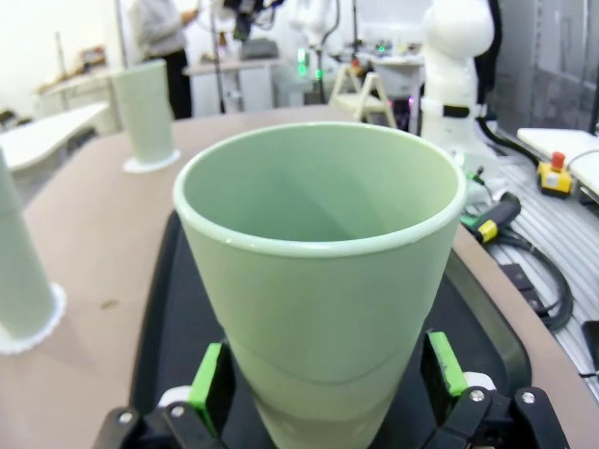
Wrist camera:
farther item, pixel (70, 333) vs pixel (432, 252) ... pixel (70, 333)
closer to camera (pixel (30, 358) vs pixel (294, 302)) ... pixel (294, 302)
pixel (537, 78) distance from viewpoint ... 280.8cm
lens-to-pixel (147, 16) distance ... 168.2cm
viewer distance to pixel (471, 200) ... 64.9cm
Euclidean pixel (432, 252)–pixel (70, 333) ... 29.1cm
